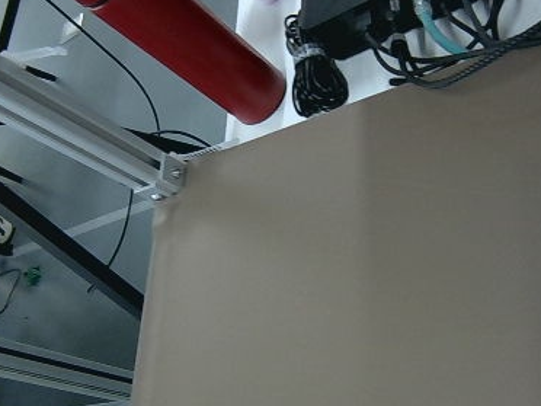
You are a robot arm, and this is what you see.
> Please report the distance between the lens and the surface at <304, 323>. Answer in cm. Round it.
46
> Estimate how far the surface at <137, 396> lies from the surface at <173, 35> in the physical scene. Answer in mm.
291
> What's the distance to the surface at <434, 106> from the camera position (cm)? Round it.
46
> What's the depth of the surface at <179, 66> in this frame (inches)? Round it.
23
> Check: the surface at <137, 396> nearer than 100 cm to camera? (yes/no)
yes
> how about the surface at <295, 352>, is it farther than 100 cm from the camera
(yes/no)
no
